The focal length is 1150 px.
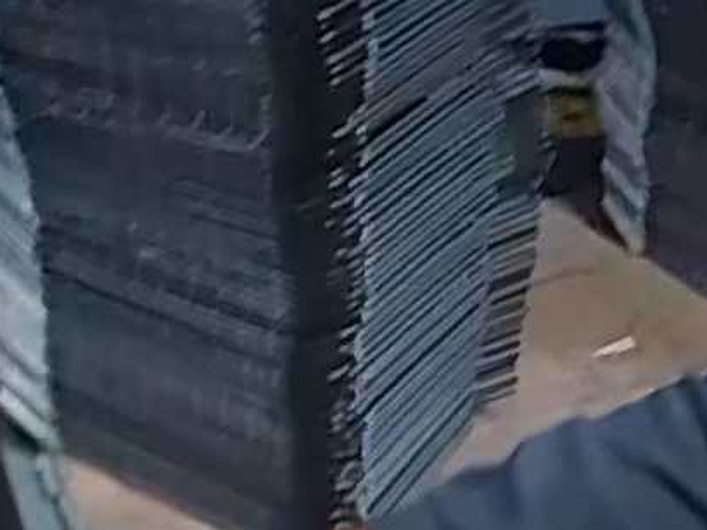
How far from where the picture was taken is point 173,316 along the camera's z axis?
0.665 metres

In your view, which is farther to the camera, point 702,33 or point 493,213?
point 702,33

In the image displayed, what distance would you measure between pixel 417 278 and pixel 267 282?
0.106 m

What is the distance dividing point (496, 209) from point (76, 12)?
0.301 m

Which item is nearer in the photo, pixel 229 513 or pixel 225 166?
pixel 225 166

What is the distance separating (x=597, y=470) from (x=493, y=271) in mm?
312

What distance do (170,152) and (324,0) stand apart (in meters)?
0.135

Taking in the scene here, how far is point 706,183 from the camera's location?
3.066 ft

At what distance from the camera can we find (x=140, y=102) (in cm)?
60.9

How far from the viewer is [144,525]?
28.80 inches

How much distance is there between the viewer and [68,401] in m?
0.751

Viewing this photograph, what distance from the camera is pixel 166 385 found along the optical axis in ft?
2.237

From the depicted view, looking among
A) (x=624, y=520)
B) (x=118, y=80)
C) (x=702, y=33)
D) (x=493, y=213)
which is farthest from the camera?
(x=702, y=33)

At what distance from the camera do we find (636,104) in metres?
1.026

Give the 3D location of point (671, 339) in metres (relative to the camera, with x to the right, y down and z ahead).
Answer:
(0.252, 0.060, 0.979)

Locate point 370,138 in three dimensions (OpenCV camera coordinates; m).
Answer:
(0.008, -0.066, 0.608)

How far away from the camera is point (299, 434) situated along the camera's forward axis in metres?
0.648

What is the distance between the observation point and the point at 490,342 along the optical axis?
79.4 centimetres

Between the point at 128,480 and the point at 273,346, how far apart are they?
17.4 centimetres

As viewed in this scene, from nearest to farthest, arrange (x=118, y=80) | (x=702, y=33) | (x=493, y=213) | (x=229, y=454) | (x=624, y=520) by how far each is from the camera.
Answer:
(x=624, y=520)
(x=118, y=80)
(x=229, y=454)
(x=493, y=213)
(x=702, y=33)

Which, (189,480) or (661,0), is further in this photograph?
(661,0)

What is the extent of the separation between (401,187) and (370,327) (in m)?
0.080

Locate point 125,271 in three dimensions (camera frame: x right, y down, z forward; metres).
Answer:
(-0.136, 0.004, 0.674)
